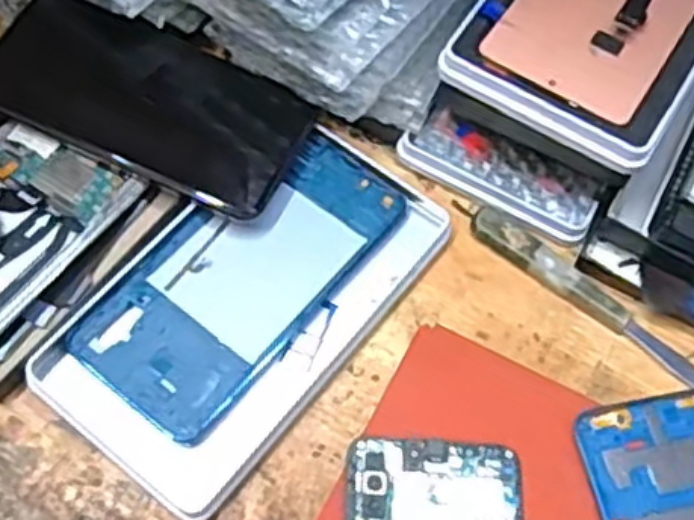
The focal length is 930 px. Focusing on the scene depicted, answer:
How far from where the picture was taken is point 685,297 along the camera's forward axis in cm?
42.3

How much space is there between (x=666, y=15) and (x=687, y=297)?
128 mm

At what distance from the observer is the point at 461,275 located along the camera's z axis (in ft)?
1.421

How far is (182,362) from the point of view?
15.68 inches

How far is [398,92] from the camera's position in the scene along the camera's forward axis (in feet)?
1.441

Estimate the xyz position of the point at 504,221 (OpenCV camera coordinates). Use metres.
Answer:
(0.075, -0.018, 0.440)

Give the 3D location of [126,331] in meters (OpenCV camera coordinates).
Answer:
(-0.098, 0.032, 0.409)

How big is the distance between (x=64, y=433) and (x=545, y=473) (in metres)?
0.202

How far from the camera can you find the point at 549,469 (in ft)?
1.271

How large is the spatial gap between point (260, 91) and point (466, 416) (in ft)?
0.618

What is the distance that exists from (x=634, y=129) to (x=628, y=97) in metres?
0.016

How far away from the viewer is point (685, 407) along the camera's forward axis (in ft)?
1.326

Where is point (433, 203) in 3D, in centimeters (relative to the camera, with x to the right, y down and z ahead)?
(4.1, -2.7, 44.6)

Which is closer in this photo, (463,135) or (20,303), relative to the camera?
(20,303)

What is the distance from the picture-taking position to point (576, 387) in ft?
1.353

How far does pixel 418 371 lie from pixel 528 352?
53 millimetres

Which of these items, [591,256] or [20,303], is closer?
[20,303]

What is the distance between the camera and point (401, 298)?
1.398 ft

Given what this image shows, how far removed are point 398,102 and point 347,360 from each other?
12.6cm

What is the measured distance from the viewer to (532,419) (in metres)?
0.397
